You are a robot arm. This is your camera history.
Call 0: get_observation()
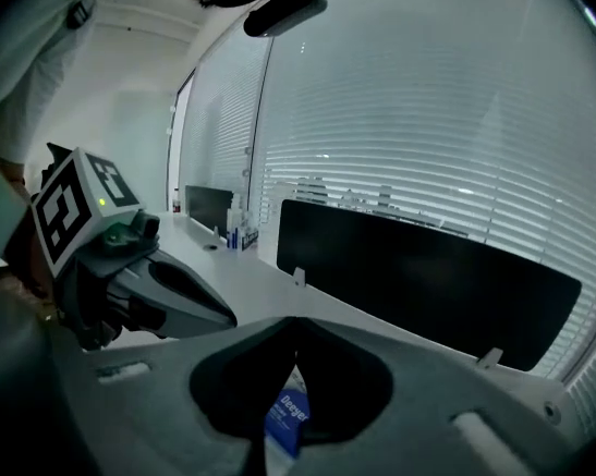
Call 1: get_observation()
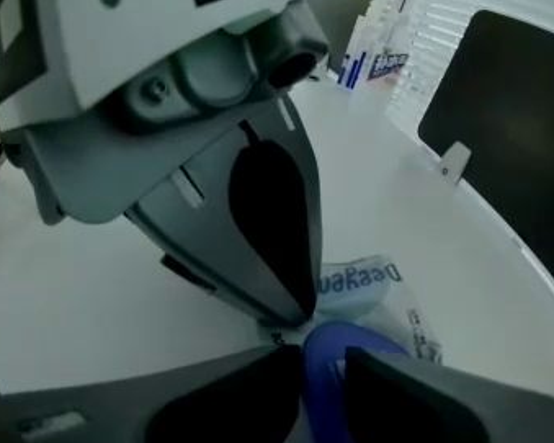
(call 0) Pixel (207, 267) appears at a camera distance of 512 mm.
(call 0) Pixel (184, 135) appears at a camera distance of 1137 mm.
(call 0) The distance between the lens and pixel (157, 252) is 137 mm.
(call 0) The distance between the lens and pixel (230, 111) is 651 mm.
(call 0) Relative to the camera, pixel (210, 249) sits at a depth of 651 mm.
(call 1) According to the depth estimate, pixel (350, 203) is 235 mm from the camera.
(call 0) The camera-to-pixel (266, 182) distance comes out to 557 mm.
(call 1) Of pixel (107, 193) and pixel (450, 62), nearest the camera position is pixel (107, 193).
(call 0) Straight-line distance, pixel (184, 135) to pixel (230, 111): 877 mm.
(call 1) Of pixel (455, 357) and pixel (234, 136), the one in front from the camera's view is pixel (234, 136).
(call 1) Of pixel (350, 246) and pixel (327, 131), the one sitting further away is pixel (327, 131).
